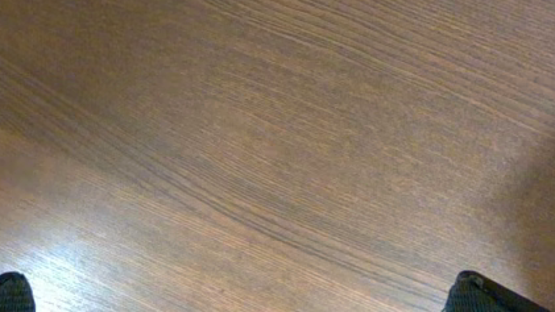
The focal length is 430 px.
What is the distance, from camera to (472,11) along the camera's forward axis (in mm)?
343

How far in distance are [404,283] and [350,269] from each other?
1.80 inches

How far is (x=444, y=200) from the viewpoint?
14.16 inches

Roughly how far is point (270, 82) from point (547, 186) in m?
0.235

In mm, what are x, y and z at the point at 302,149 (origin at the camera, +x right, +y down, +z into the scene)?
(20, -6, 364)

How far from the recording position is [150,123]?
37.2 centimetres

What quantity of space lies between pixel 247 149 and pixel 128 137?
0.354ft

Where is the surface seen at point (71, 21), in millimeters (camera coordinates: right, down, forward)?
(-185, -121, 368)

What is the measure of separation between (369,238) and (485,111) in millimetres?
138

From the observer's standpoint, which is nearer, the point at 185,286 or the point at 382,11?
the point at 382,11

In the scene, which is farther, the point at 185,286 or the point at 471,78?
the point at 185,286

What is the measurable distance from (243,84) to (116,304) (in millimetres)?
235

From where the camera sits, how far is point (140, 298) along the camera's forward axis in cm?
38.9

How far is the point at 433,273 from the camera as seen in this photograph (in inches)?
14.43

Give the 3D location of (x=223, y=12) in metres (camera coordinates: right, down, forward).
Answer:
(-0.046, -0.122, 0.357)

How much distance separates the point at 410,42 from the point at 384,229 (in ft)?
0.507

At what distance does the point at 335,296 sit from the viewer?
375mm

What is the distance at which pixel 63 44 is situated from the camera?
0.370 meters

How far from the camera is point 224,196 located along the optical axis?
0.373 m

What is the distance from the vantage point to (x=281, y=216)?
0.371 meters
